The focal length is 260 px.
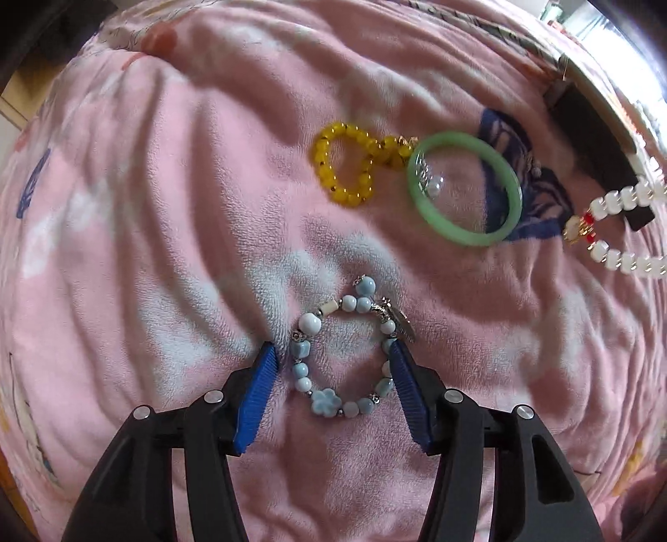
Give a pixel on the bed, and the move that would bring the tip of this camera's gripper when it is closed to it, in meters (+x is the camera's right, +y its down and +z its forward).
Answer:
[166, 208], offset (-0.084, -0.075, -0.024)

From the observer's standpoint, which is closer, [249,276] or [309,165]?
[249,276]

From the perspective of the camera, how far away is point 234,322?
0.10 m

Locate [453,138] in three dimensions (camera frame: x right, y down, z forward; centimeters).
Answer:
(7.6, -9.2, 12.7)

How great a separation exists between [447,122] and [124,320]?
222mm

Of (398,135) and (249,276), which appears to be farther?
(398,135)

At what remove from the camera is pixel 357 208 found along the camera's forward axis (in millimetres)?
130

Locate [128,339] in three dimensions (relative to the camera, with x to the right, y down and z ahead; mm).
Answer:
(-109, 28, 103)

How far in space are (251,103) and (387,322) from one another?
6.11 inches

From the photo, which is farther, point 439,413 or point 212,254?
point 212,254

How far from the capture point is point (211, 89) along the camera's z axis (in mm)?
129

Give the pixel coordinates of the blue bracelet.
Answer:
[345, 355]

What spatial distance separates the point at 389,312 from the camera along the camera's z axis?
11.7cm

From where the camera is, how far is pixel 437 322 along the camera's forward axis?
11.9 centimetres

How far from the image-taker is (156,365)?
99mm

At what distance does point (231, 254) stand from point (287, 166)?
0.06 meters

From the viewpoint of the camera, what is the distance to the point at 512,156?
0.13 metres

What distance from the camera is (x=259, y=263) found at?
0.11m

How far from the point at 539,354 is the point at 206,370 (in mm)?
179
